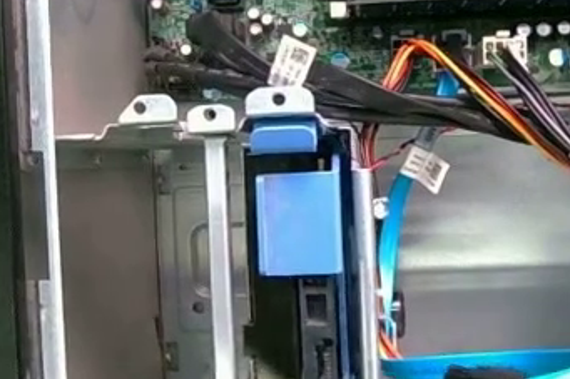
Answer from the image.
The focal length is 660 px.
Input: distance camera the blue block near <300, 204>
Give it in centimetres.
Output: 16.9
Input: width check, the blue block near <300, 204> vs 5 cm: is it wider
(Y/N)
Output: N
